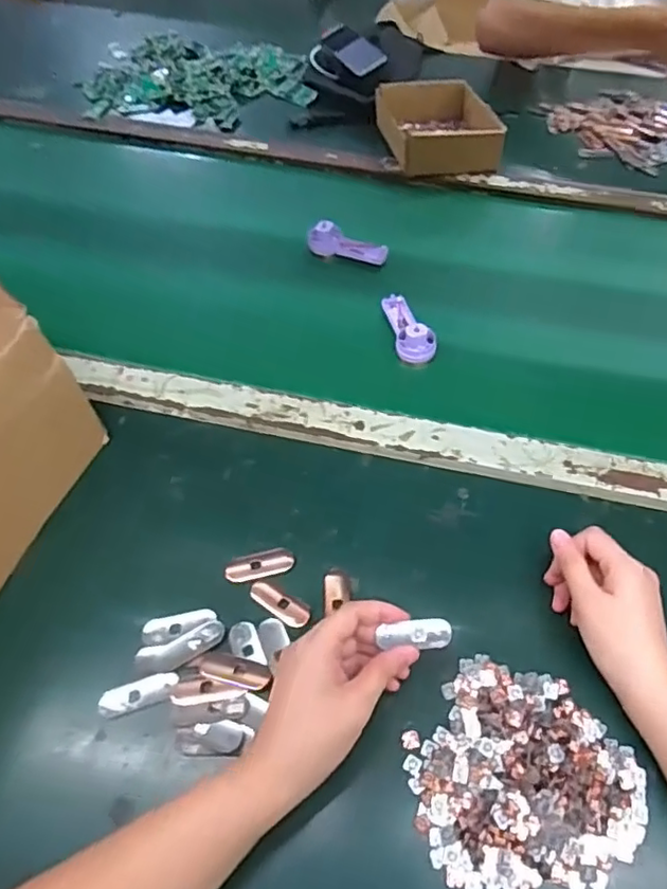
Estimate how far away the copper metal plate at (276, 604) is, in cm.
47.1
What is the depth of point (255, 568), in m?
0.483
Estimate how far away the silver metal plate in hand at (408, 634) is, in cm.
42.2
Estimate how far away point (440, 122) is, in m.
0.834
